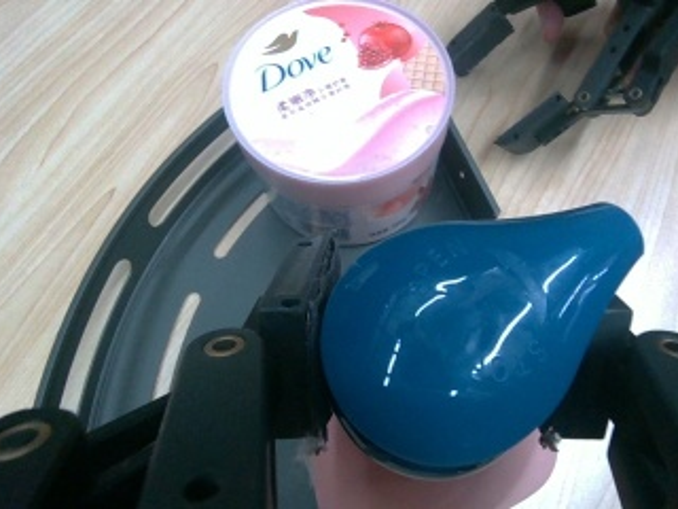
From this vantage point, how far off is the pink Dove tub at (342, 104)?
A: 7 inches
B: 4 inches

A

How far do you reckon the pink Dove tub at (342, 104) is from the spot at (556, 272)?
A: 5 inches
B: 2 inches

A

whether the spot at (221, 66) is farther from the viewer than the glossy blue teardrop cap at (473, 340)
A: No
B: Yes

B

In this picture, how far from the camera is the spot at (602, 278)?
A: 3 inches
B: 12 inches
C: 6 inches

A

